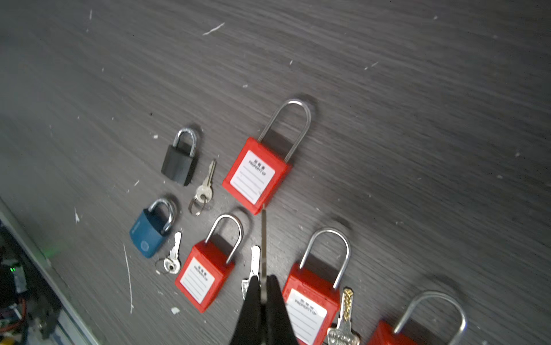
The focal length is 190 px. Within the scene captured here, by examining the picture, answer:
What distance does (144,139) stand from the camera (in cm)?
21.7

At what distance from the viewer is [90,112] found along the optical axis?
0.25 m

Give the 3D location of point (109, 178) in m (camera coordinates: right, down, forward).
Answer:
(-0.193, 0.006, 0.240)

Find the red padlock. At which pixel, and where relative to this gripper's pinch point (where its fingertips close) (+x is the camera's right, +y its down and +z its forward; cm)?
(256,174), offset (-0.6, -5.0, 5.6)

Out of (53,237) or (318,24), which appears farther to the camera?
(53,237)

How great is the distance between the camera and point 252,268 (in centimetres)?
17.5

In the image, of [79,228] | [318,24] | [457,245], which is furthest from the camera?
[79,228]

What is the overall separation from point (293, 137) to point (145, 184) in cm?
17.3

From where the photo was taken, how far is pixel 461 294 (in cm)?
12.4

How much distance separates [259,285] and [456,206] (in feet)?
0.44

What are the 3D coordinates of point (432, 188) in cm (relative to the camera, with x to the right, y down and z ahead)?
(11.2, 0.9, 12.8)

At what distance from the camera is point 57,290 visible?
0.950 ft

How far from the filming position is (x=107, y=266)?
249 millimetres

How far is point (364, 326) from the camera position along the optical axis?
145 millimetres

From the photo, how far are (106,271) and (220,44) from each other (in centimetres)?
29.2

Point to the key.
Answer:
(263,239)

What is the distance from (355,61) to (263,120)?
80 millimetres

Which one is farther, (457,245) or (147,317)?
(147,317)

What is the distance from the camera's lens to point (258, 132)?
170 millimetres

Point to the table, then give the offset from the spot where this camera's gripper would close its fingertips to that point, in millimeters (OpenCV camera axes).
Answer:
(387, 89), offset (87, -105, 40)
